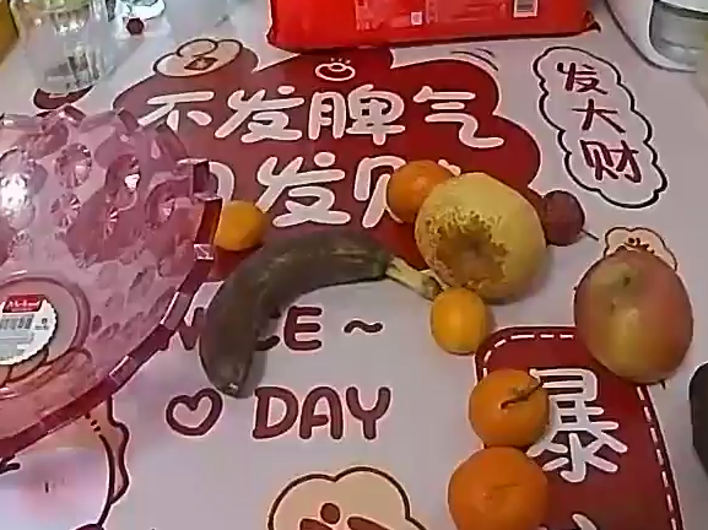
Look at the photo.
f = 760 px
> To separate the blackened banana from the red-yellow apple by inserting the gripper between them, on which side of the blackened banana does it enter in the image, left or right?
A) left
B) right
B) right
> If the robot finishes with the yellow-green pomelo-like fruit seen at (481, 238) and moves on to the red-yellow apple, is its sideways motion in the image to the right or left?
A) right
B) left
A) right
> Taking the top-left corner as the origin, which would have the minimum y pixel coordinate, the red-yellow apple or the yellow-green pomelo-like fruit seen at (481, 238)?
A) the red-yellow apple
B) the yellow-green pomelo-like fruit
B) the yellow-green pomelo-like fruit
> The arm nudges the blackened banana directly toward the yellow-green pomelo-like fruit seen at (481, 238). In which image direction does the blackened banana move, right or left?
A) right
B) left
A) right
